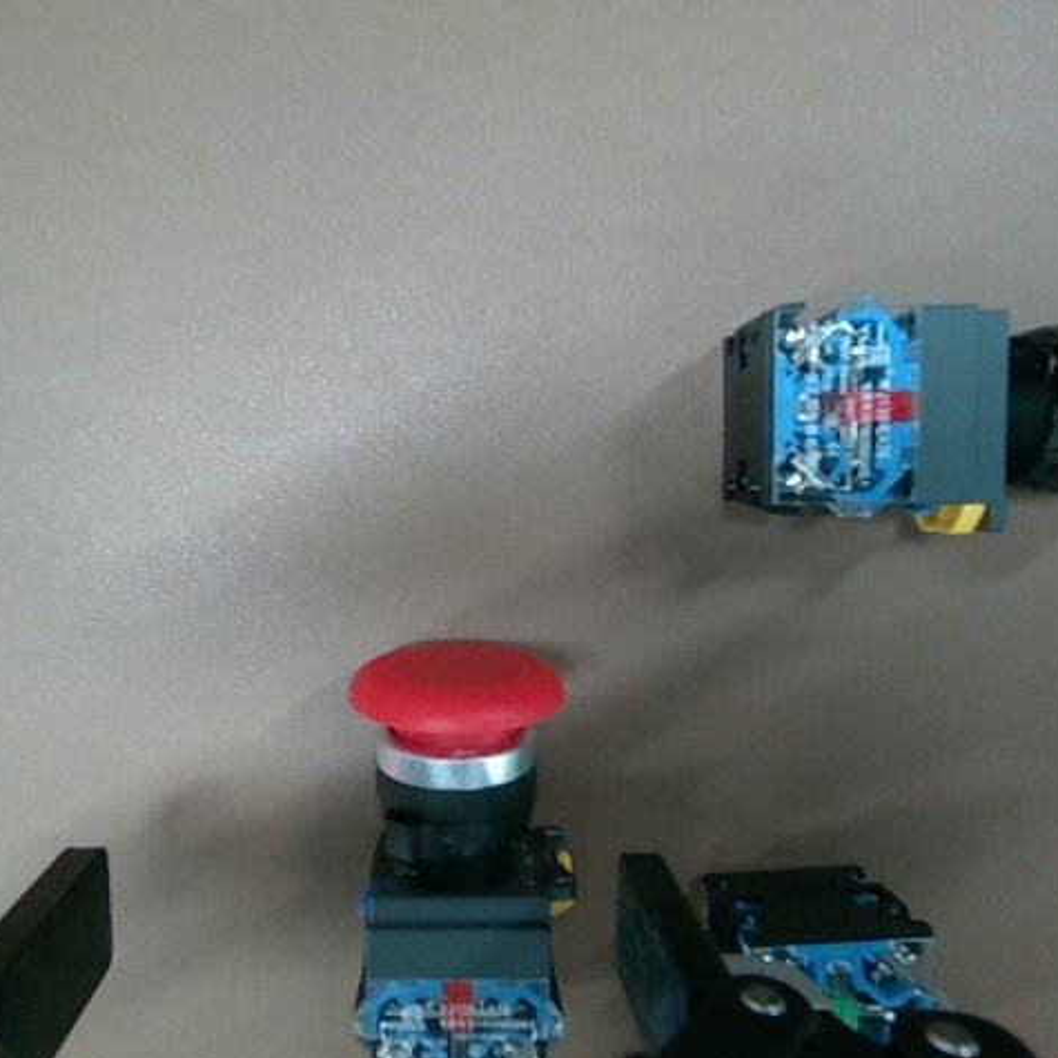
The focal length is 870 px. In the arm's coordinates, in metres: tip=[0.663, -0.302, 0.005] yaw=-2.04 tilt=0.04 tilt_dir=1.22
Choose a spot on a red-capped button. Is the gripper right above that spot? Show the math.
Red-capped button: pixel (457, 858)
Where the gripper would land: (364, 870)
Error right in the image ≈ 0.018 m
Error up in the image ≈ 0.009 m
Image right, in the arm's axes = (cos(yaw), sin(yaw)) = (cos(-2.04), sin(-2.04)) = (-0.452, -0.892)
Image up, in the arm's axes = (-sin(yaw), cos(yaw)) = (0.892, -0.452)
Move = error right · image right + error up · image up = 0.018 · (-0.452, -0.892) + 0.009 · (0.892, -0.452) = (0.000, -0.020) m
New position = tip + move = (0.663, -0.302) + (0.000, -0.020) = (0.663, -0.322) m
Length of the move = √(0.000² + (-0.020)²) = 0.02000 m
Lined up (within 0.02 m)? 0.02000 ≥ 0.02, so no
